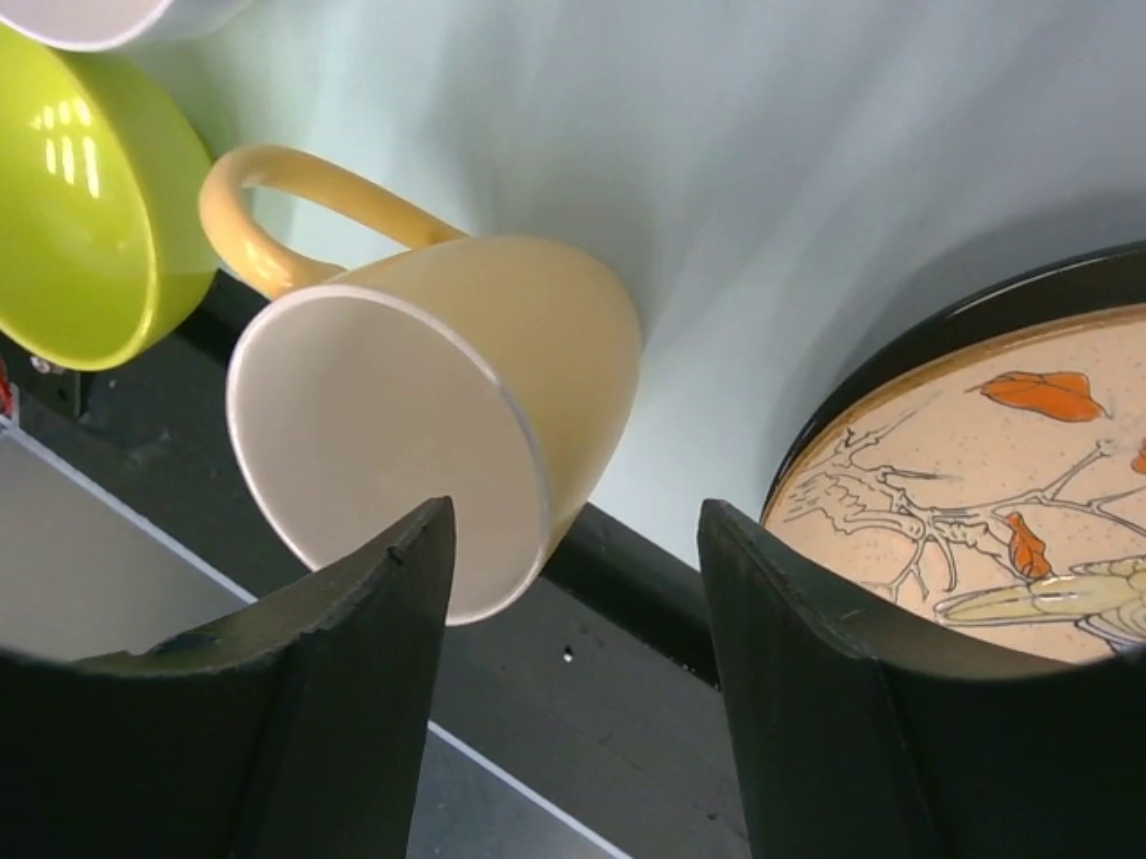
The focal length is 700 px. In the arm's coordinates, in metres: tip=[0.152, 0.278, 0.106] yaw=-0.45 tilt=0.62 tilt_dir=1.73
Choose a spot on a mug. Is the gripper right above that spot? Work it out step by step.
Mug: at (487, 340)
Spot straight below the gripper: (575, 513)
Gap right in the image ≈ -0.014 m
Gap up in the image ≈ 0.038 m
Image right, in the arm's axes = (cos(yaw), sin(yaw)) = (cos(-0.45), sin(-0.45)) = (0.900, -0.435)
Image up, in the arm's axes = (-sin(yaw), cos(yaw)) = (0.435, 0.900)
Move = gap right * image right + gap up * image up = -0.014 * (0.900, -0.435) + 0.038 * (0.435, 0.900) = (0.004, 0.040) m
Goal = tip + move = (0.152, 0.278) + (0.004, 0.040) = (0.156, 0.318) m
Length of the move = sqrt(0.004^2 + 0.040^2) = 0.040 m
Lined up (within 0.02 m)? 0.040 >= 0.02, so no
